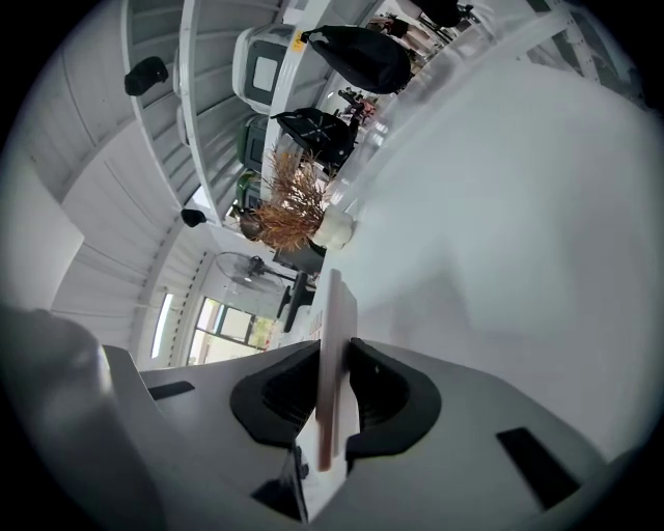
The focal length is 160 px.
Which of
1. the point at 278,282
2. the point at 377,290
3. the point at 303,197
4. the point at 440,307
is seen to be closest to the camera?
the point at 440,307

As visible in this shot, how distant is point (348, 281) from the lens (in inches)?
11.98

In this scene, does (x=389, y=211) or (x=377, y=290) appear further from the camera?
(x=389, y=211)

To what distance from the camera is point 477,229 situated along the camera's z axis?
0.11m

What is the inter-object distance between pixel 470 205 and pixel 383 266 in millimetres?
132

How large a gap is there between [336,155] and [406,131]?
0.23 m

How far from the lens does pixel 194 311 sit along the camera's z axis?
316.2 centimetres

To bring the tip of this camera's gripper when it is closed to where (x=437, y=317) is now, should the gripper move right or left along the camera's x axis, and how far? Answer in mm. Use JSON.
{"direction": "right", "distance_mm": 93}

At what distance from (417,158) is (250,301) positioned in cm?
424.3

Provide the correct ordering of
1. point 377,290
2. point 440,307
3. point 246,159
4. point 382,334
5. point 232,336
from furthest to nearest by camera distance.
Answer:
point 232,336, point 246,159, point 377,290, point 382,334, point 440,307

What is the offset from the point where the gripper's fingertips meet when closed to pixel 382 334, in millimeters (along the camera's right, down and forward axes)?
(59, 26, 64)

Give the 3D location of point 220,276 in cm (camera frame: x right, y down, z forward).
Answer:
(-302.5, 26.9, 352.5)

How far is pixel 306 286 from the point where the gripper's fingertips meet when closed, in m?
0.52

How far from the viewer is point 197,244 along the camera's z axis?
292.0 centimetres

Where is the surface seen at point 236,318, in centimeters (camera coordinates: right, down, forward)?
(-275.5, 144.1, 373.3)

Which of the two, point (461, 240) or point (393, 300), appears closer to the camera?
point (461, 240)

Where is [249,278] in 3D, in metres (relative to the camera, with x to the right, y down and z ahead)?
(-0.944, 0.134, 1.560)

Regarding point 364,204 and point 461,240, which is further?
point 364,204

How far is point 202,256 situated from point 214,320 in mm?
1744

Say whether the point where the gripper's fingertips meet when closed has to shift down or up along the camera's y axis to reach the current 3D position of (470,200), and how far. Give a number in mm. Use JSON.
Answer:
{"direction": "up", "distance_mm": 118}

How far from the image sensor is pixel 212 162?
69.6 cm

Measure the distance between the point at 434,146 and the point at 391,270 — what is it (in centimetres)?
22.0

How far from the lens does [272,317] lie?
377.6cm

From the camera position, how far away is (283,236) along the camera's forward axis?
345 millimetres

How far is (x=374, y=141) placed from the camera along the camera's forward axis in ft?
1.91

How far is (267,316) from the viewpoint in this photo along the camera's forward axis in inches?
146.81

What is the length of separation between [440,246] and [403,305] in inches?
2.88
